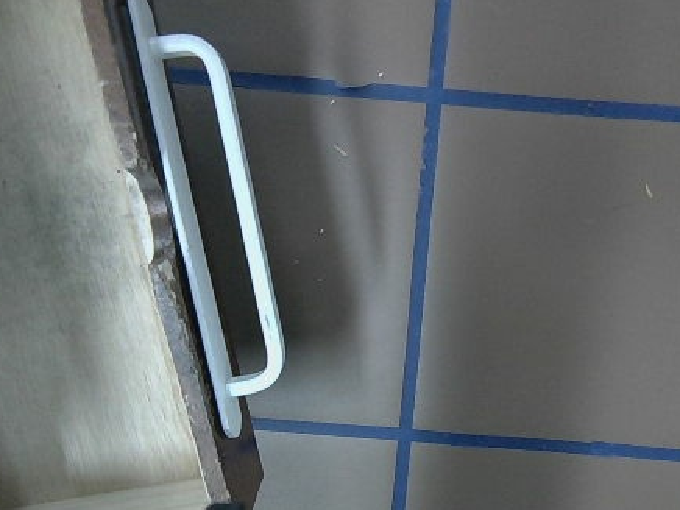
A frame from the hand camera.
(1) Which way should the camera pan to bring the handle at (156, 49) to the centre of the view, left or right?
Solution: left
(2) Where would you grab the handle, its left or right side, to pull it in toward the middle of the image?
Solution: right
